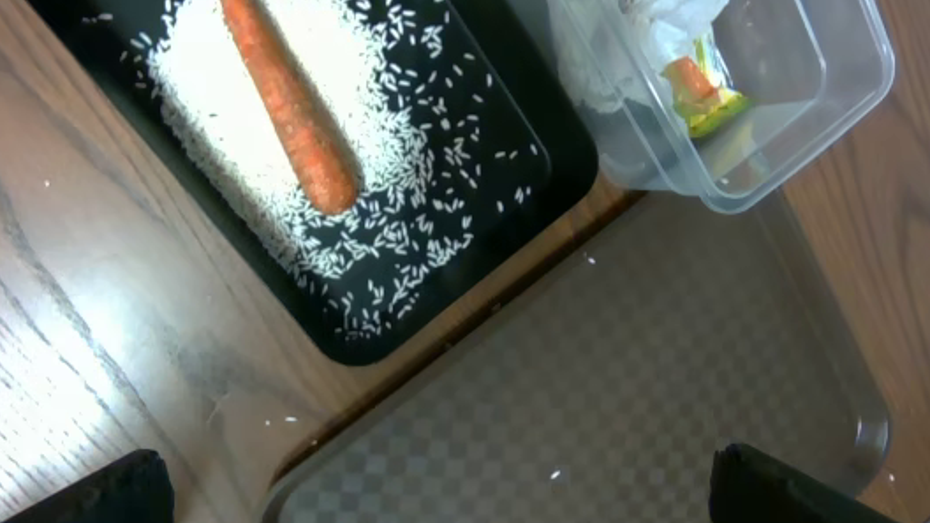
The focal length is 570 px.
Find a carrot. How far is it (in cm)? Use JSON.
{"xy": [316, 150], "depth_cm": 29.1}
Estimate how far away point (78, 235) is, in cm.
29.4
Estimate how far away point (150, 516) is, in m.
0.090
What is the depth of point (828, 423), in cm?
43.8
